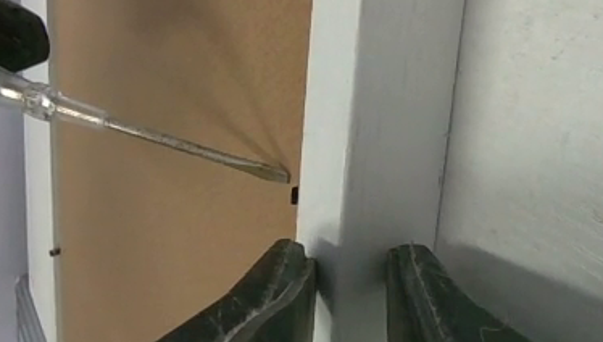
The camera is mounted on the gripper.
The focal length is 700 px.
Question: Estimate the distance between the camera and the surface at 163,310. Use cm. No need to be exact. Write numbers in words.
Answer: Twenty-nine centimetres

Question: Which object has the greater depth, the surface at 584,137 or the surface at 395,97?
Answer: The surface at 395,97

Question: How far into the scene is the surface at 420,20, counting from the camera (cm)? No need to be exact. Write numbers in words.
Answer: Fourteen centimetres

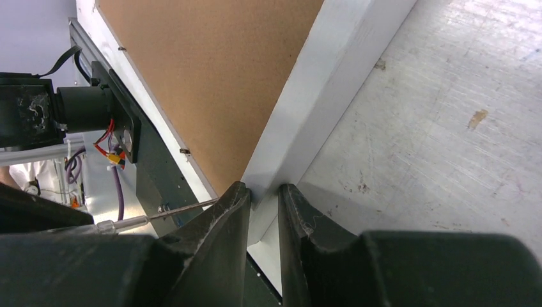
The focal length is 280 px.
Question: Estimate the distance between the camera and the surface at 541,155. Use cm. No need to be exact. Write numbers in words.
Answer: Eight centimetres

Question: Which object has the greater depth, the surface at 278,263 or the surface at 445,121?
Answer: The surface at 278,263

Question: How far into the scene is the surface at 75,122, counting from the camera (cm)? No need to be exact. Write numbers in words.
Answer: Thirty-six centimetres

